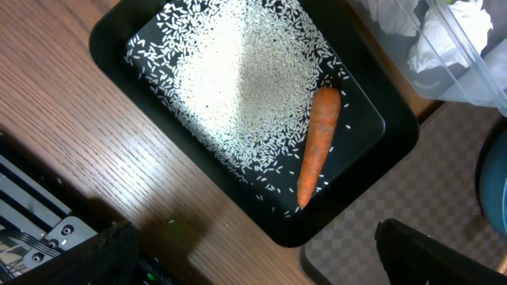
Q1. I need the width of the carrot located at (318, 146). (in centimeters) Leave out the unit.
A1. 2.5

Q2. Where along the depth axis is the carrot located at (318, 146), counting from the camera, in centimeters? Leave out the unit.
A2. 26.0

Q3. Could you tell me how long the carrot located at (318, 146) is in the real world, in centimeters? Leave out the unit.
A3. 12.3

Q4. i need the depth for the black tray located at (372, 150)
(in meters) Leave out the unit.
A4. 0.291

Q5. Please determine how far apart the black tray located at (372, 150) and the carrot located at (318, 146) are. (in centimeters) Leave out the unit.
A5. 7.6

